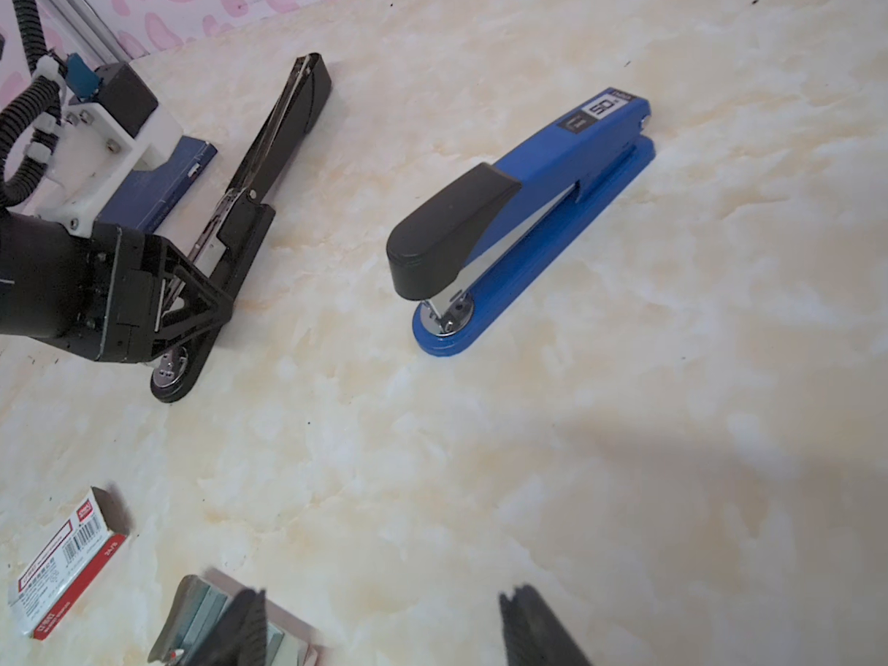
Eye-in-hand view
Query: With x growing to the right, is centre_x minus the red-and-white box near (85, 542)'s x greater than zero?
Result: yes
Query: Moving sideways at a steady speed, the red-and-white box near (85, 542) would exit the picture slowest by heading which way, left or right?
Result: right
